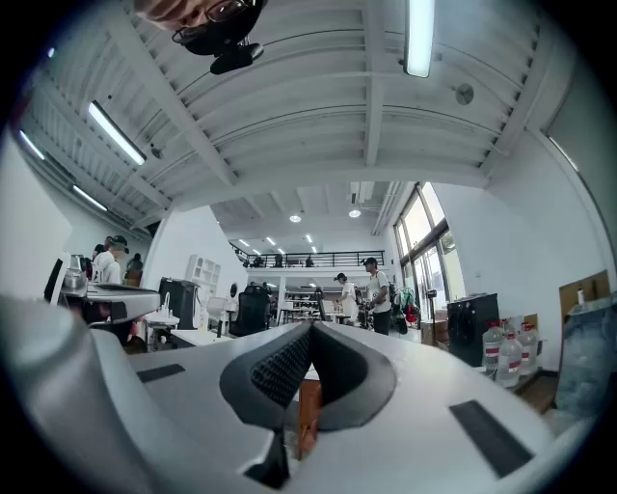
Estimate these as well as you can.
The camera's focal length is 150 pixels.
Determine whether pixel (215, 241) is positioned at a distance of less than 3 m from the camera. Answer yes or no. No
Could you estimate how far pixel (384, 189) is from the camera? 6.04 m
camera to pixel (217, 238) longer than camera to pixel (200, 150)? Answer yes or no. Yes
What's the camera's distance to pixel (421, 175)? 1.64 m
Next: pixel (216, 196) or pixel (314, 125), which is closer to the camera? Pixel (314, 125)
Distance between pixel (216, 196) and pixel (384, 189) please 6.53 m
